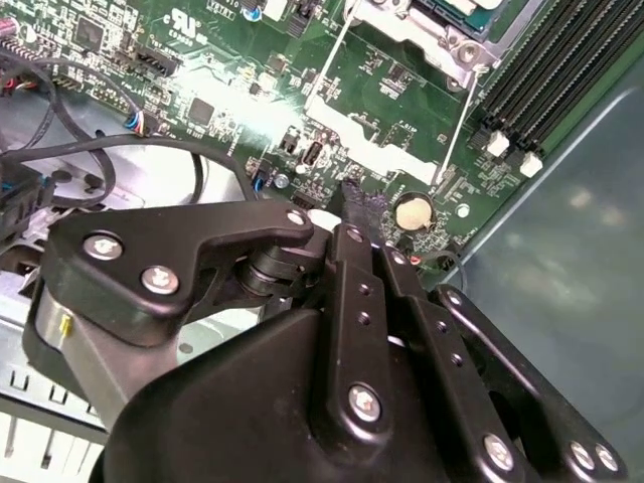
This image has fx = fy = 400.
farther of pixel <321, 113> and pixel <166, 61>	pixel <166, 61>
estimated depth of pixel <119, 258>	7.0 centimeters
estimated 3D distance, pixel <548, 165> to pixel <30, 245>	25.9 centimeters
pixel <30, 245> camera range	19.3 centimeters
